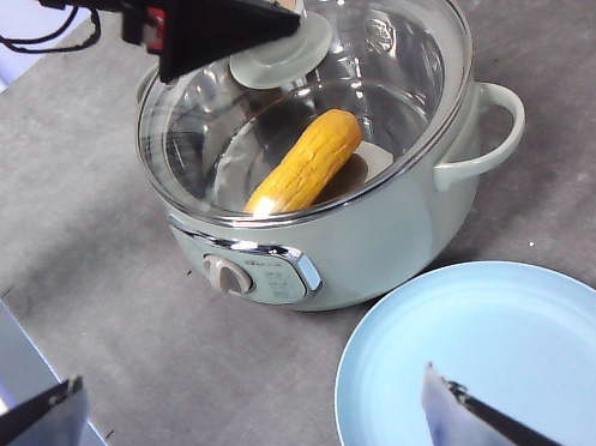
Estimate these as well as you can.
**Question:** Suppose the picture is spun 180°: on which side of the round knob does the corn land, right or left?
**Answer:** left

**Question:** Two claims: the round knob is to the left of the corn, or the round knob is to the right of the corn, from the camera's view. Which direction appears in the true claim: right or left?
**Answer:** left

